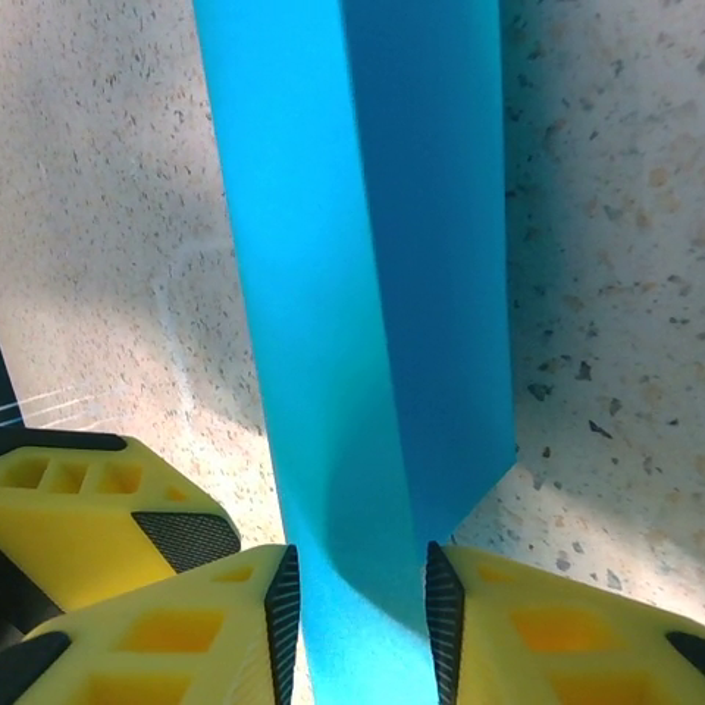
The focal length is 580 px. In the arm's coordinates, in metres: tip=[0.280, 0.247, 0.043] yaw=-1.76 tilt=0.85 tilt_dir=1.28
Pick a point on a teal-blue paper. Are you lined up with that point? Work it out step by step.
Teal-blue paper: pixel (357, 109)
Spot straight below the gripper: (499, 483)
Gap right in the image ≈ 0.000 m
Gap up in the image ≈ 0.068 m
Image right, in the arm's axes = (cos(yaw), sin(yaw)) = (cos(-1.76), sin(-1.76)) = (-0.188, -0.982)
Image up, in the arm's axes = (-sin(yaw), cos(yaw)) = (0.982, -0.188)
Move = gap right · image right + gap up · image up = 0.000 · (-0.188, -0.982) + 0.068 · (0.982, -0.188) = (0.067, -0.013) m
Target = tip + move = (0.280, 0.247) + (0.067, -0.013) = (0.347, 0.234) m
Length of the move = √(0.067² + (-0.013)²) = 0.068 m
Lined up (within 0.02 m)? 0.068 ≥ 0.02, so no
